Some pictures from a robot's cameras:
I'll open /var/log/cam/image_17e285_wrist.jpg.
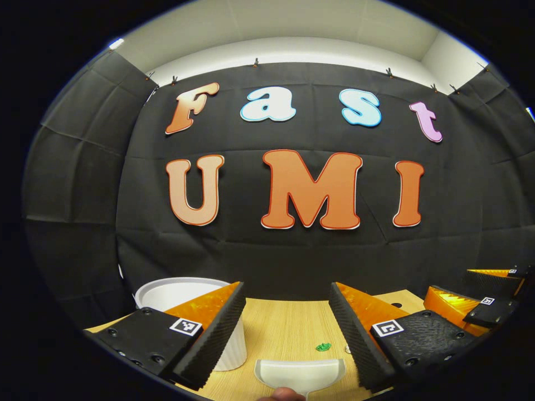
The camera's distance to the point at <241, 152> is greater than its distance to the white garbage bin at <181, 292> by 0.26 m.
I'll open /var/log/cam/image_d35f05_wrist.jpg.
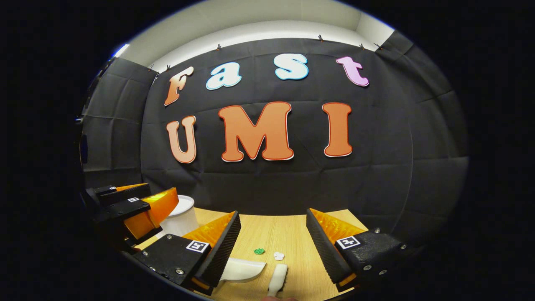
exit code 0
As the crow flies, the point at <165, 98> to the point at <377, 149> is 1.34 m.
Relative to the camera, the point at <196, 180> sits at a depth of 0.66 m.
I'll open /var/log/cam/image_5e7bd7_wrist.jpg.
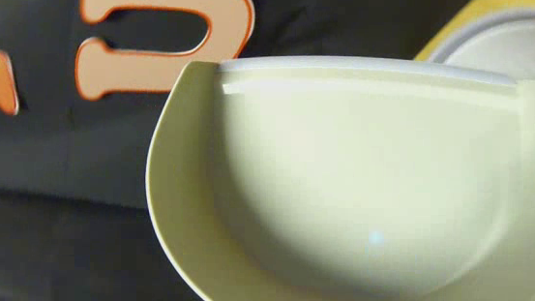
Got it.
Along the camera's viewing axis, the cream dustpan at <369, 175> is 0.14 m out.
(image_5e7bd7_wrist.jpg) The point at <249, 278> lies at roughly 0.13 m from the camera.
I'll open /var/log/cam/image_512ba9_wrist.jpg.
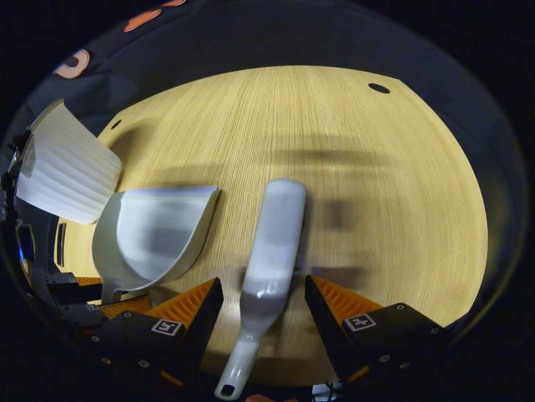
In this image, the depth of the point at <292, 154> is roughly 0.22 m.
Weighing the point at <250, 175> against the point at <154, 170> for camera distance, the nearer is the point at <250, 175>.
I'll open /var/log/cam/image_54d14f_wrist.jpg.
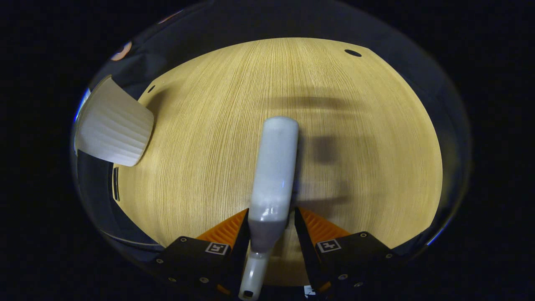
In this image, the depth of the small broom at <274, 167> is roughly 0.12 m.
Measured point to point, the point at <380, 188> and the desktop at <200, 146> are 0.28 m apart.
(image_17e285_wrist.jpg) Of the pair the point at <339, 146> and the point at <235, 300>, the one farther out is the point at <339, 146>.
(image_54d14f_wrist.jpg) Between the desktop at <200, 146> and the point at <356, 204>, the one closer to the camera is the point at <356, 204>.
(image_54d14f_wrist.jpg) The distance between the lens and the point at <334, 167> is 0.15 m.
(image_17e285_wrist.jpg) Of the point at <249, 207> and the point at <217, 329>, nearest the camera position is the point at <217, 329>.
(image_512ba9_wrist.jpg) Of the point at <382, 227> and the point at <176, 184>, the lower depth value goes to the point at <382, 227>.
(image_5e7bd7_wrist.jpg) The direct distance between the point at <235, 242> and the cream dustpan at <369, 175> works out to 0.08 m.
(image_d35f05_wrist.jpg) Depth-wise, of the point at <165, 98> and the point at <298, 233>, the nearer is the point at <298, 233>.
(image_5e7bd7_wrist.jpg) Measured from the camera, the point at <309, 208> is 0.15 m away.
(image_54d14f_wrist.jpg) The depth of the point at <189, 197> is 0.17 m.
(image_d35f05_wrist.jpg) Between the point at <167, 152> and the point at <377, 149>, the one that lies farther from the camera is the point at <167, 152>.
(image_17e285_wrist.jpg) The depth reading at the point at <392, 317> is 0.06 m.
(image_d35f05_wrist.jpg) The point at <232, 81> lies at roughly 0.60 m from the camera.
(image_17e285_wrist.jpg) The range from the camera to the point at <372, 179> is 0.58 m.
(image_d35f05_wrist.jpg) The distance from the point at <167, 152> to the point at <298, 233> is 0.88 m.
